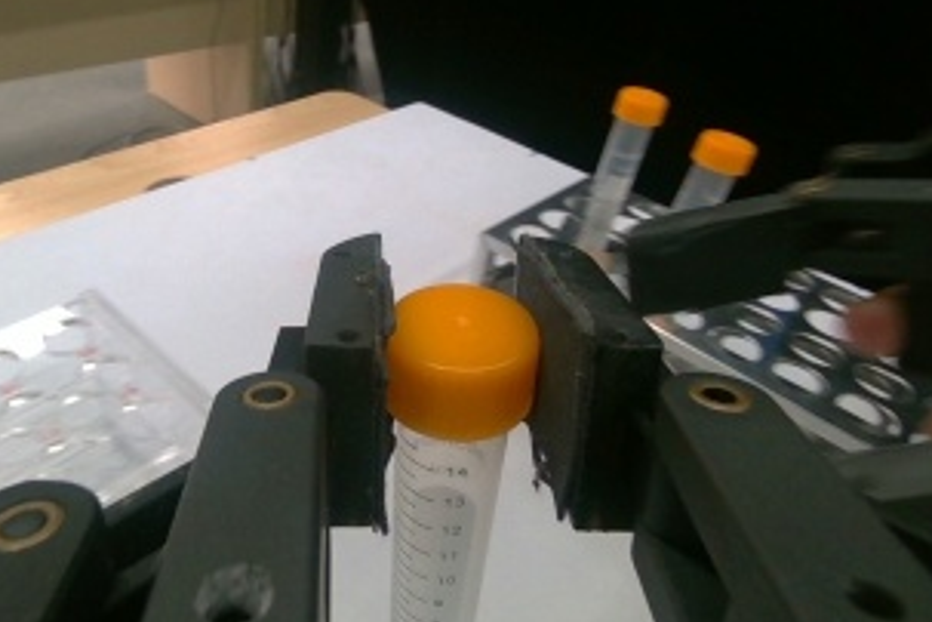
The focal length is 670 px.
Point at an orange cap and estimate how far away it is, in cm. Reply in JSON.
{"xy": [466, 340], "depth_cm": 9.2}
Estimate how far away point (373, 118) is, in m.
0.578
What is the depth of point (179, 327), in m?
0.338
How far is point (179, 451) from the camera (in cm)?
19.1
